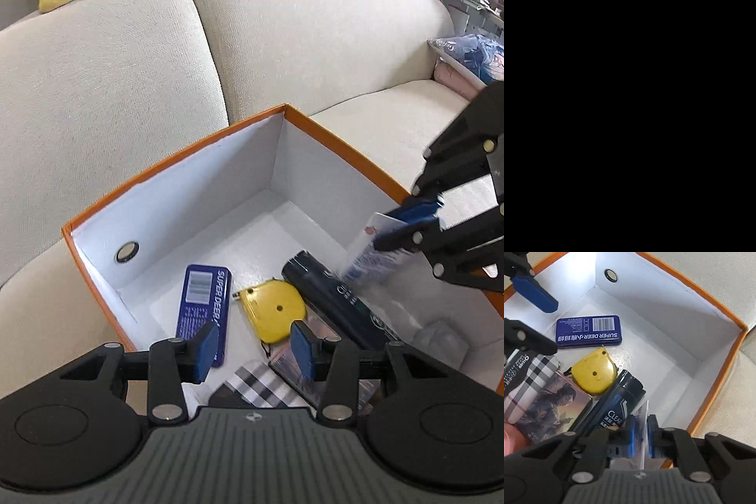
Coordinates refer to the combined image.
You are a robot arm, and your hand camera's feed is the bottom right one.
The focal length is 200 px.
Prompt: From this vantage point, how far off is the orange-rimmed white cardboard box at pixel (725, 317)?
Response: That's 20 centimetres.

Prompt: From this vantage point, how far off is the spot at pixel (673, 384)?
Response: That's 26 centimetres.

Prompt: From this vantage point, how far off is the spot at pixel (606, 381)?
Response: That's 25 centimetres.

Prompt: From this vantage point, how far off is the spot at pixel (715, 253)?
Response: That's 25 centimetres.

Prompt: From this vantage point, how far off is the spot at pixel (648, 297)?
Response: That's 25 centimetres.

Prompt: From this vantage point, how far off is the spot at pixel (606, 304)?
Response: That's 29 centimetres.

